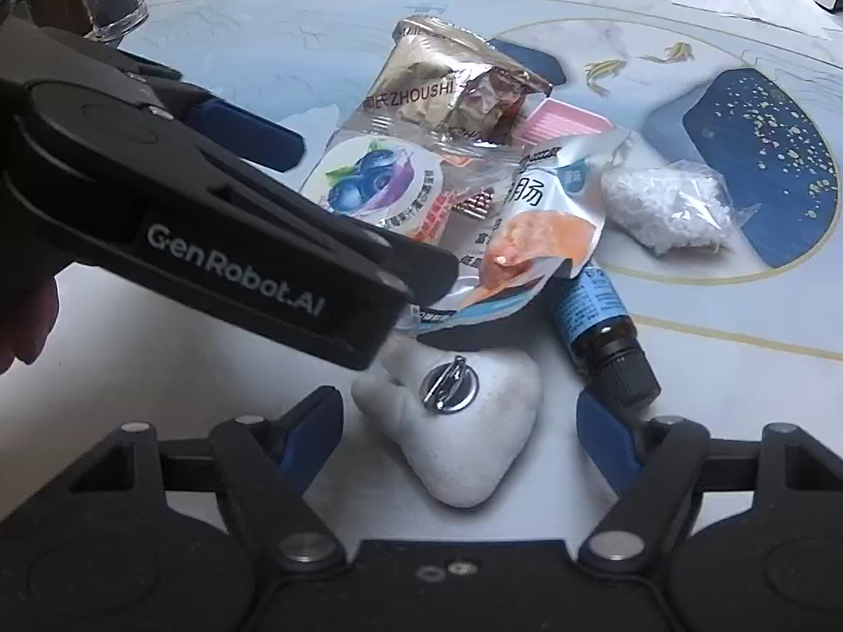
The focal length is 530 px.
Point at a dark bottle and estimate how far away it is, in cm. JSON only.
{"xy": [590, 315], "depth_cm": 17.6}
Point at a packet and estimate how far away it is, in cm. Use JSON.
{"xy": [543, 229], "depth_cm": 19.3}
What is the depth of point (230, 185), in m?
0.090
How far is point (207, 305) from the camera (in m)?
0.085
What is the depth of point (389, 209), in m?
0.177
